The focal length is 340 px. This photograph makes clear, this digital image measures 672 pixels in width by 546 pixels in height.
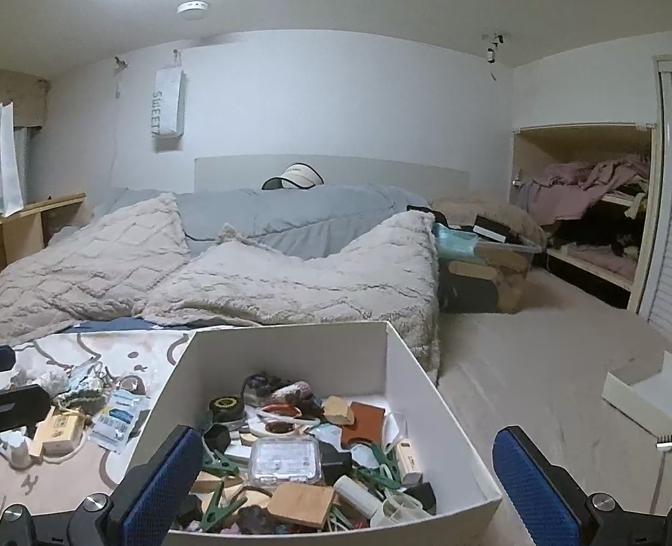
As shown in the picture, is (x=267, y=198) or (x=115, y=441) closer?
(x=115, y=441)

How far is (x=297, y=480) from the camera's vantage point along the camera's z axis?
0.28 meters

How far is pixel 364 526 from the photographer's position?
0.23 m

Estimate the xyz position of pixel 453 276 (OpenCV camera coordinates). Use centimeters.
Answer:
(28.4, 0.2, 80.6)

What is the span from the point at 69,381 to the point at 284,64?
4.294 feet

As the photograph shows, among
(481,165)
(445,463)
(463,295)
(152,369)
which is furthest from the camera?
(481,165)

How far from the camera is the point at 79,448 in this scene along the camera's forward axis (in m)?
0.32

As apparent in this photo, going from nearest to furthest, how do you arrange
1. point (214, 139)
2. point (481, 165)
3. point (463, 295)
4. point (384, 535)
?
1. point (384, 535)
2. point (463, 295)
3. point (214, 139)
4. point (481, 165)

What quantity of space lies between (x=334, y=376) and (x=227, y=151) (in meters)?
1.14

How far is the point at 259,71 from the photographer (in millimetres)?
1210

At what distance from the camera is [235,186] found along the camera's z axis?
4.340 feet

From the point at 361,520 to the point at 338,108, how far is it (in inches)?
54.13

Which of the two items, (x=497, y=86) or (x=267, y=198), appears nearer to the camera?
(x=267, y=198)

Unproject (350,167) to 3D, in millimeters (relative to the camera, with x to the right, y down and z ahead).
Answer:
(56, -429, 1351)

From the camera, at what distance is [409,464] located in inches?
12.13

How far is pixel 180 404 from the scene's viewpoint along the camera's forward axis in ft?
1.06

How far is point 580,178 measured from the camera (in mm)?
1044

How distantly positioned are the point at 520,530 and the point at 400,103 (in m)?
1.45

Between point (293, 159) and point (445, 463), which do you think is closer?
point (445, 463)

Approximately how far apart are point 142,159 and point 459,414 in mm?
1456

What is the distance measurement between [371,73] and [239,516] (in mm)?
1480

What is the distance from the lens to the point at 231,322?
2.078 ft

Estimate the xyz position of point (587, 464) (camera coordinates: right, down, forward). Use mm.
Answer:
(331, 235, 309)
